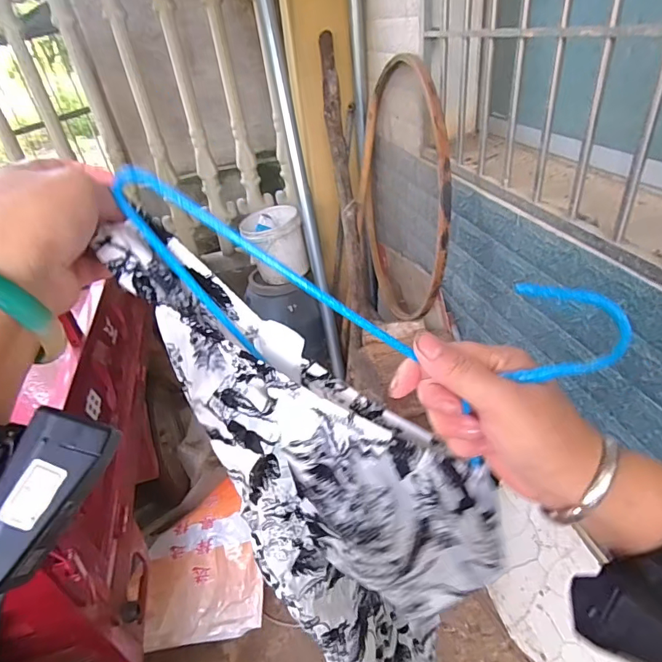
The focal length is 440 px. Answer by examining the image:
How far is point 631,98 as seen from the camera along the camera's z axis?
89.6 centimetres

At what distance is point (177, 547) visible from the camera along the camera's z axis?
1415 millimetres

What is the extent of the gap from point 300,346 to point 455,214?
44.65 inches

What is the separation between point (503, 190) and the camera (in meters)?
1.08

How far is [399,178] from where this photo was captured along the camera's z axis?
1.67 meters

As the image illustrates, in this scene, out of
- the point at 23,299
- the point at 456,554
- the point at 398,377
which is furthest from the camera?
the point at 456,554

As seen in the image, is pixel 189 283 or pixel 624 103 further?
pixel 624 103

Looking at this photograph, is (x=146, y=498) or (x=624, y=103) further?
(x=146, y=498)

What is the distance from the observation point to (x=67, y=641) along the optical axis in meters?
0.76

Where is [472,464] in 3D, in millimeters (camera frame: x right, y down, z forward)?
(95, 90, 300)

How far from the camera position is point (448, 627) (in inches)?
47.93

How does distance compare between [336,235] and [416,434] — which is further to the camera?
[336,235]

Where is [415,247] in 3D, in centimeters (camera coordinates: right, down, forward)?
(31.3, -30.8, 164.6)

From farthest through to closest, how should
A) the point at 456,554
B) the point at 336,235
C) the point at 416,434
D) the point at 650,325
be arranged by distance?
the point at 336,235 → the point at 650,325 → the point at 456,554 → the point at 416,434

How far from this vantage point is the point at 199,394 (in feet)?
1.05

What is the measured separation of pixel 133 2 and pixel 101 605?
246.0 cm

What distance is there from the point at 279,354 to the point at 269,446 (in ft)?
0.27

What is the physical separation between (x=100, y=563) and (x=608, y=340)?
3.486 ft

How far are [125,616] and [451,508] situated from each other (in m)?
0.85

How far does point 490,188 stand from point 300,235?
0.88 m

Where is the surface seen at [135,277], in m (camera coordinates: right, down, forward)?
(-0.114, -0.031, 0.258)

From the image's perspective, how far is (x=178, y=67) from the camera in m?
1.71

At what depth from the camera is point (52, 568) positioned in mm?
672
